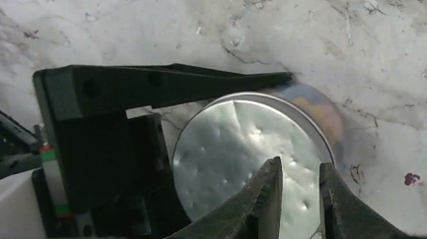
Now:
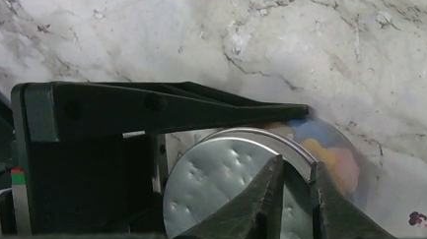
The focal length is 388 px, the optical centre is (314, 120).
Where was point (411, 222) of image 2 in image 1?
[407, 183]
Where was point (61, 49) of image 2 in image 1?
[52, 54]
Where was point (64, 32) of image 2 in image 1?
[54, 37]
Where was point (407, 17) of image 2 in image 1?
[391, 2]
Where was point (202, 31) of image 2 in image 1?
[200, 27]
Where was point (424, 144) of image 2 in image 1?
[413, 113]
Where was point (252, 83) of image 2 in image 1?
[252, 71]
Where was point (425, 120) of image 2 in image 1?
[413, 92]
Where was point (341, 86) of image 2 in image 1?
[336, 68]
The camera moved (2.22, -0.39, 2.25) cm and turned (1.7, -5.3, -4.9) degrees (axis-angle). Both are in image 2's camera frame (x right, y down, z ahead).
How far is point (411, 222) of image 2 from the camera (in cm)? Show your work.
Same point in image 1: (407, 183)
Lens distortion: small
Corrected for the turn = (407, 183) rotated by (-1.7, 5.3, 4.9) degrees = (440, 206)
Disparity in x = 440 - 411 = 29 px
Pixels from centre = 440 - 314 = 126 px
Depth = (focal length * move right - pixels from centre * move ahead) / disparity = (388 * 2.22 - 126 * 2.25) / 29 = (861.36 - 283.5) / 29 = 577.86 / 29 = 19.9 cm
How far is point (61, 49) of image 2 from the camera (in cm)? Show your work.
Same point in image 1: (52, 54)
Lens distortion: small
Corrected for the turn = (52, 54) rotated by (-1.7, 5.3, 4.9) degrees = (108, 50)
Disparity in x = 108 - 61 = 47 px
Pixels from centre = 108 - 314 = -206 px
Depth = (focal length * move right - pixels from centre * move ahead) / disparity = (388 * 2.22 - (-206) * 2.25) / 47 = (861.36 - (-463.5)) / 47 = 1324.86 / 47 = 28.2 cm
